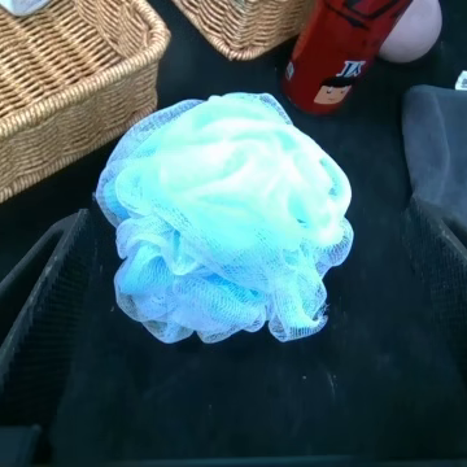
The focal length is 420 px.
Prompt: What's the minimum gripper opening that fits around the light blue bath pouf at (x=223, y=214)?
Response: 12.7 centimeters.

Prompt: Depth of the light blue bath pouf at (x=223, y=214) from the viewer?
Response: 19.2 centimeters.

